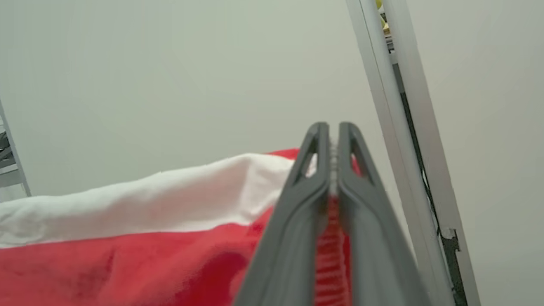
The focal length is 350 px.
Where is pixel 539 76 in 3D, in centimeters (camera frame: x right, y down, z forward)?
(32.7, -9.2, 36.4)

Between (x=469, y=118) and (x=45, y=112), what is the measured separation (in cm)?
93.5

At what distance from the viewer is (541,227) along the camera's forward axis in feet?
1.33

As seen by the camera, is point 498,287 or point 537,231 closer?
point 537,231

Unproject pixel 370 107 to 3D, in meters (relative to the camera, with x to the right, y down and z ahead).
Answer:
(0.144, -0.067, 0.491)

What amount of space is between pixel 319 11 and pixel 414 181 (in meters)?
0.29

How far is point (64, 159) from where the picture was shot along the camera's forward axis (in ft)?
3.00

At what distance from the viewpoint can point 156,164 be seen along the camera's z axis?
757 mm

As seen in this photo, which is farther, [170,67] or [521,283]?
[170,67]

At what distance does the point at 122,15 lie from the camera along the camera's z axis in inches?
28.01

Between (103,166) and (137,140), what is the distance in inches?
5.14

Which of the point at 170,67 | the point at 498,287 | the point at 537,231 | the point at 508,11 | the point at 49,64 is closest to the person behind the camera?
the point at 508,11

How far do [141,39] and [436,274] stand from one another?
669 millimetres

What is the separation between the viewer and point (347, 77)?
500 mm

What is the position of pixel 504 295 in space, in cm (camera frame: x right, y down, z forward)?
(32.6, 20.5, 45.5)

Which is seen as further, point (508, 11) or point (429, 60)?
point (429, 60)

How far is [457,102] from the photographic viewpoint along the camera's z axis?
426 mm

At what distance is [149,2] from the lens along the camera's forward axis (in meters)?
0.67

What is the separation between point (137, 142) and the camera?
2.537 feet

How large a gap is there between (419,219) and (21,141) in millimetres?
992

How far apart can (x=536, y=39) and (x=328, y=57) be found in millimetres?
279

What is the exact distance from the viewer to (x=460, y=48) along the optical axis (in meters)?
0.41

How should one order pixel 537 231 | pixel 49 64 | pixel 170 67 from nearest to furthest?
pixel 537 231 < pixel 170 67 < pixel 49 64
